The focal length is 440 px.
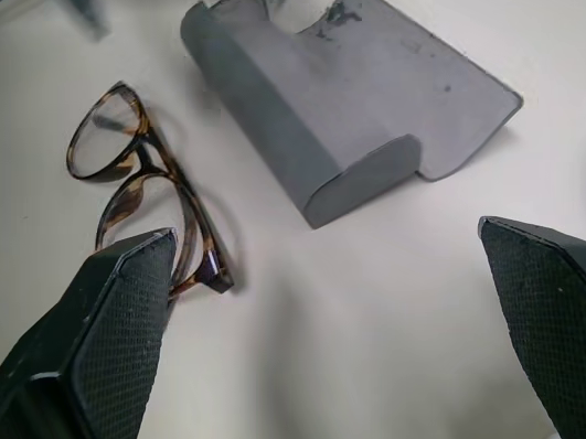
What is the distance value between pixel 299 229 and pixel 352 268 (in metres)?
0.03

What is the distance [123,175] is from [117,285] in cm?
14.3

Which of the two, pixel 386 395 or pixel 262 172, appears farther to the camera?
pixel 262 172

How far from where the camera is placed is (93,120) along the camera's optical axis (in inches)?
8.79

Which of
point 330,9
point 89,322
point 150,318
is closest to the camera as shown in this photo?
point 89,322

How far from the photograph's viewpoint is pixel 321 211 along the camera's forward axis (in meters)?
0.18

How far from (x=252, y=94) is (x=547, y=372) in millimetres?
170

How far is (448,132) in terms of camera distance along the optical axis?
223 mm

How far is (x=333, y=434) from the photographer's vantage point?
0.448 feet

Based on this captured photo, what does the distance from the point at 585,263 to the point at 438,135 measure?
0.16 meters

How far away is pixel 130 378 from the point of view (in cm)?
7.1

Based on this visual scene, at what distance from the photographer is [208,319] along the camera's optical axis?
0.16m

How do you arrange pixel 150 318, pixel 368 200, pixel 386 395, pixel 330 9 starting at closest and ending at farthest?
pixel 150 318, pixel 386 395, pixel 368 200, pixel 330 9

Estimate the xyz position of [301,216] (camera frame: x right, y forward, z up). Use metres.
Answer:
(0.004, 0.193, 0.001)

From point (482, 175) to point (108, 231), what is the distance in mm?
173

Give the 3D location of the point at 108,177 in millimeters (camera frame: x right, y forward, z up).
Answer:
(-84, 197, 19)

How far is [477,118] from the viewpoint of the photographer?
0.736 feet

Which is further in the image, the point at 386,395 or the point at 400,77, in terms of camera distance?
the point at 400,77

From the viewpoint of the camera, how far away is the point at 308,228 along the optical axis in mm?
188

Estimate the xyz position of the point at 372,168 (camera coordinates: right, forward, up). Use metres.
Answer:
(0.033, 0.184, 0.022)

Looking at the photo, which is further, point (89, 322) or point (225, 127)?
point (225, 127)

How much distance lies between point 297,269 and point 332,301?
1.9 cm

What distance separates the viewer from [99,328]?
0.06 meters
